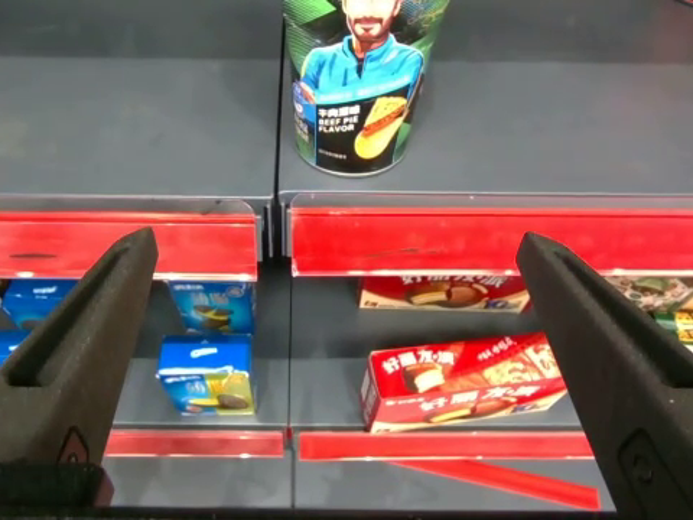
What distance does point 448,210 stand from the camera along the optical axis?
0.262m

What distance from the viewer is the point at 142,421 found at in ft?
1.778

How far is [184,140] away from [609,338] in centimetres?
25.3

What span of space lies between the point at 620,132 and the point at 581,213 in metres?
0.074

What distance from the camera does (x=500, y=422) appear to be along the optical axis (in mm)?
601

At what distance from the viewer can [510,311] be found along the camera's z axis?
0.675 m

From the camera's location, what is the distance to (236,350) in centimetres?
50.5

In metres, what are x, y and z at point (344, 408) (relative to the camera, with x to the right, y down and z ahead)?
(-0.004, 0.183, 0.583)

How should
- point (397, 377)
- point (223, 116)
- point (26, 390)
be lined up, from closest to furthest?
point (26, 390), point (223, 116), point (397, 377)

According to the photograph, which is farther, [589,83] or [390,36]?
[589,83]

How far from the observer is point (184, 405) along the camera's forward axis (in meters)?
0.535

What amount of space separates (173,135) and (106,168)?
0.045 m

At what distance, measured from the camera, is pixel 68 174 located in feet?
0.846

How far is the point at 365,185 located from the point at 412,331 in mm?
419

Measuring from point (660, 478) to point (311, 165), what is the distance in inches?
8.83

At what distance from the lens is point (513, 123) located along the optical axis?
30.0cm

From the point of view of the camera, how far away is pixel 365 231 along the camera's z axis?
0.260m

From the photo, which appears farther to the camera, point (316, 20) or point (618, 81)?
point (618, 81)

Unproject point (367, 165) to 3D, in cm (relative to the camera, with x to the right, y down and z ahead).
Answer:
(1.1, -5.2, 26.1)

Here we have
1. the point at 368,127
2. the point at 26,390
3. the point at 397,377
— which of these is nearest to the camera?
the point at 26,390

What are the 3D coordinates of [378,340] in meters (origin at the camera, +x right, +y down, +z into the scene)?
(0.042, 0.108, 0.638)

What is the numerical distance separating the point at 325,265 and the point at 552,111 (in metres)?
0.177

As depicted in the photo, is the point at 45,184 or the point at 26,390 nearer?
the point at 26,390
